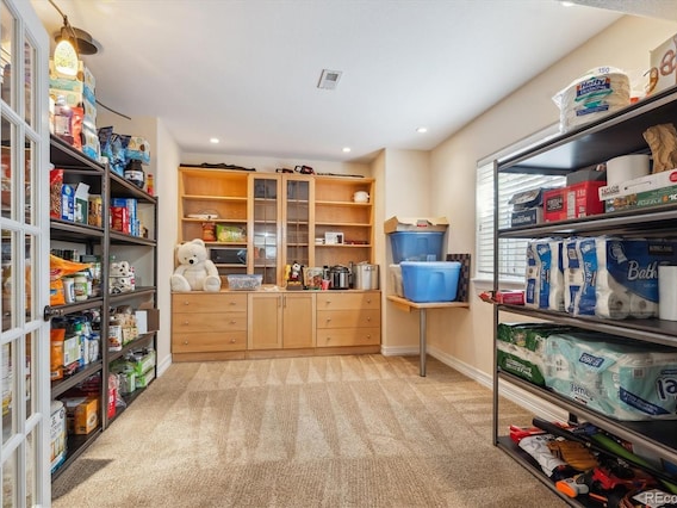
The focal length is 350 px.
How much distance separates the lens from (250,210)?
429cm

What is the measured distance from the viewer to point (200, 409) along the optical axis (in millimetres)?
2559

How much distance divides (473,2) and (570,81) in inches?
35.7

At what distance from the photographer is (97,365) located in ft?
6.95

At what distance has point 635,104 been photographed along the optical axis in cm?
128

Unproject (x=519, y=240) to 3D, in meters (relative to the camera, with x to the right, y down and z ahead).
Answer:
(1.42, -0.11, 2.77)

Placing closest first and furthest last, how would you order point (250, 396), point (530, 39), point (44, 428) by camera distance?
point (44, 428) < point (530, 39) < point (250, 396)

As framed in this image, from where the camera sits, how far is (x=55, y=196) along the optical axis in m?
1.82

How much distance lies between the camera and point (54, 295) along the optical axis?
1.78 metres

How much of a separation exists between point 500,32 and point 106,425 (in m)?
3.36

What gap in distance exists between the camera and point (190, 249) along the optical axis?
3820 mm

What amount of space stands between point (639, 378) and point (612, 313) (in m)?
0.25

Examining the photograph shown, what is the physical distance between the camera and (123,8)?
1861 mm

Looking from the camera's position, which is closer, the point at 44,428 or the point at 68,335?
the point at 44,428

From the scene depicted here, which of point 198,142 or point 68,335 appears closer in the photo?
point 68,335

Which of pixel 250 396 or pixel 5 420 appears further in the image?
pixel 250 396

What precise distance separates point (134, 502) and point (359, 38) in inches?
104

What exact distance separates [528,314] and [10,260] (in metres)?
2.18

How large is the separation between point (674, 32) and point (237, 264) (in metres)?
4.11

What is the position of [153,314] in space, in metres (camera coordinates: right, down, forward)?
(-1.58, 0.51, 3.02)

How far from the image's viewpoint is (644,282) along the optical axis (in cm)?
139

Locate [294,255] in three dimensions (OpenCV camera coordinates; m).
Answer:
(-0.56, 0.02, 4.52)

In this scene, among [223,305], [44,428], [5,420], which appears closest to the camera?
[5,420]
